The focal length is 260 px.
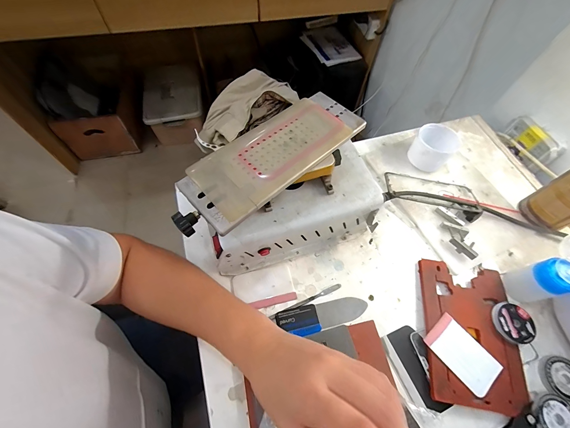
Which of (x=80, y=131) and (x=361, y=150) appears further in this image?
(x=80, y=131)

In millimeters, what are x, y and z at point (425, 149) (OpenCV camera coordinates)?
(223, -102, 418)

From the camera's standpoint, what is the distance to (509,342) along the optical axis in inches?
12.69

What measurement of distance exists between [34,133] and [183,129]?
58.5 cm

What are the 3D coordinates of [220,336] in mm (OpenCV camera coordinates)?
(-62, 119, 254)

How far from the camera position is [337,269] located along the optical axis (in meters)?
0.371

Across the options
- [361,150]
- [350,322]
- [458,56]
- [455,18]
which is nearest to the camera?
[350,322]

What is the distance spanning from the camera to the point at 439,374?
0.307m

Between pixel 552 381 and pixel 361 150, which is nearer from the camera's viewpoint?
pixel 552 381

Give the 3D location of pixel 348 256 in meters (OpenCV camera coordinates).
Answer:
(0.092, 0.061, 0.381)

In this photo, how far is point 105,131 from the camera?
3.901 ft

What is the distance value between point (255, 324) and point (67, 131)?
1.366 m

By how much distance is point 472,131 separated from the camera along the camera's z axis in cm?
50.2

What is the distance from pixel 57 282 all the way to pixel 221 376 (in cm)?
19.5

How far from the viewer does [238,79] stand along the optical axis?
893mm

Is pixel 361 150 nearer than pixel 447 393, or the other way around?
pixel 447 393

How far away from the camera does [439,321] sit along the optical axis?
330 mm

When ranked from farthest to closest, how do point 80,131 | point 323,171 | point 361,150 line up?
point 80,131, point 361,150, point 323,171

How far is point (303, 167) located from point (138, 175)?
133.0 centimetres

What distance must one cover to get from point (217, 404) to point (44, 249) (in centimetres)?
23.7

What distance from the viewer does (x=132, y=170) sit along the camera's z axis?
1362 mm

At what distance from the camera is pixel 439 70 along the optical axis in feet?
2.456

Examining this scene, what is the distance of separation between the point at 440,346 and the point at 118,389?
1.214 ft
